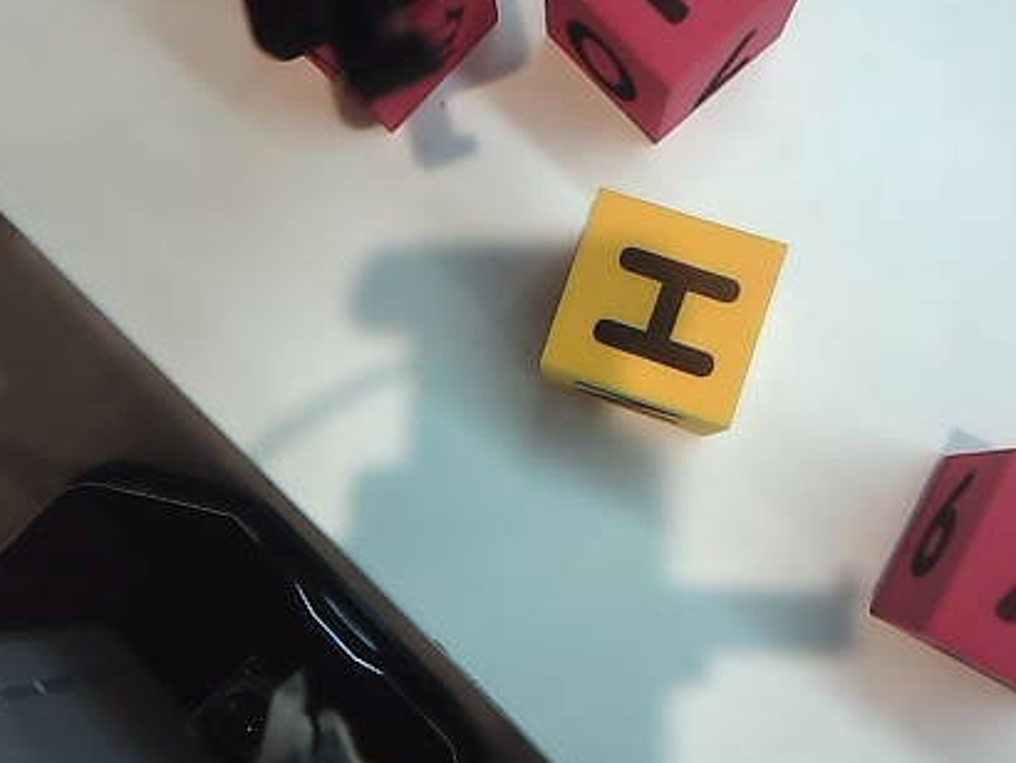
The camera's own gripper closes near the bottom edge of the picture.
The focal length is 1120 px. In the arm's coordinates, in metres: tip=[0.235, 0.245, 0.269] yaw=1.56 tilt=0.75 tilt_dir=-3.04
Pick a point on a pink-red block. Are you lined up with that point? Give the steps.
Pink-red block: pixel (457, 21)
Spot straight below the gripper: (485, 602)
Offset right in the picture: about -0.007 m
Offset up in the picture: about 0.166 m
Picture right, in the arm's axes = (cos(yaw), sin(yaw)) = (cos(1.56), sin(1.56)) = (0.011, 1.000)
Picture up, in the arm's axes = (-sin(yaw), cos(yaw)) = (-1.000, 0.011)
Move = offset right * picture right + offset up * picture up = -0.007 * (0.011, 1.000) + 0.166 * (-1.000, 0.011) = (-0.166, -0.005) m
Goal = tip + move = (0.235, 0.245) + (-0.166, -0.005) = (0.069, 0.240) m
Distance to move = sqrt((-0.166)^2 + (-0.005)^2) = 0.166 m
Lined up (within 0.02 m)? 0.166 >= 0.02, so no
